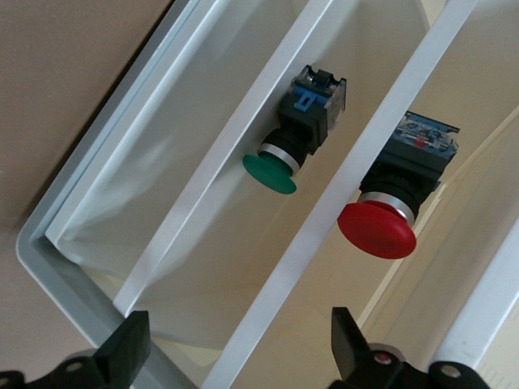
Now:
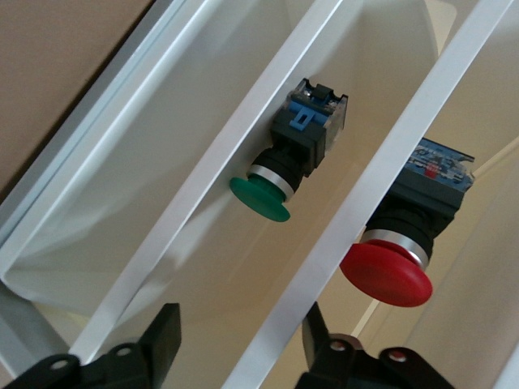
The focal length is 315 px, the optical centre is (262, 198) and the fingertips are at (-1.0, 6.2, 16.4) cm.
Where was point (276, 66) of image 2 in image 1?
[279, 55]
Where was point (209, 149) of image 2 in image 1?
[223, 130]
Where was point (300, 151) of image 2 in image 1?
[304, 130]
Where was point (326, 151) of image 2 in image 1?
[329, 131]
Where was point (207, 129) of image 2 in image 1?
[221, 116]
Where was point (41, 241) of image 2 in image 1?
[84, 216]
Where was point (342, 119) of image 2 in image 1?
[342, 101]
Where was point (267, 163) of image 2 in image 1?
[275, 141]
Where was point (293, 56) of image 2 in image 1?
[295, 45]
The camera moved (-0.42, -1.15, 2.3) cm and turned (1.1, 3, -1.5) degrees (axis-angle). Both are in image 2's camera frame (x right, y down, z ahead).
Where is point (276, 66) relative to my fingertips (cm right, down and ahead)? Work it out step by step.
In image 1: (279, 55)
Lens distortion: small
With the camera's turn undone = (279, 55) rotated by (-1.1, -3, 1.5) degrees = (266, 63)
Shift in x = 266 - 276 = -10 px
Pixels from centre = 266 - 262 = 4 px
Depth = (focal length * move right - pixels from centre * move ahead) / shift = (315 * (-0.42) - 4 * 2.3) / (-10) = (-132.3 - 9.2) / (-10) = -141.5 / (-10) = 14.2 cm
Right of the camera = (x - centre x) * depth / focal length = (276 - 262) * 14.2 / 315 = 0.6 cm
Down from the camera = (y - centre y) * depth / focal length = (66 - 198) * 14.2 / 315 = -6.0 cm
From the fingertips = (right, down, depth) - fingertips = (0.6, -6.0, 14.2) - (-1.0, 6.2, 16.4) = (1.6, -12.2, -2.2) cm
Between the fingers? no
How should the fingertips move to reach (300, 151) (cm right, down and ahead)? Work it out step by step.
In image 1: (304, 130)
Lens distortion: small
With the camera's turn undone = (304, 130) rotated by (-1.1, -3, 1.5) degrees = (289, 138)
Shift in y = 138 - 151 = -13 px
Pixels from centre = 138 - 198 = -60 px
Depth = (focal length * move down - pixels from centre * move ahead) / shift = (315 * (-1.15) - (-60) * 2.3) / (-13) = (-362.25 - (-138)) / (-13) = -224.25 / (-13) = 17.2 cm
Right of the camera = (x - centre x) * depth / focal length = (300 - 262) * 17.2 / 315 = 2.1 cm
Down from the camera = (y - centre y) * depth / focal length = (151 - 198) * 17.2 / 315 = -2.6 cm
From the fingertips = (right, down, depth) - fingertips = (2.1, -2.6, 17.2) - (-1.0, 6.2, 16.4) = (3.1, -8.8, 0.8) cm
Between the fingers? no
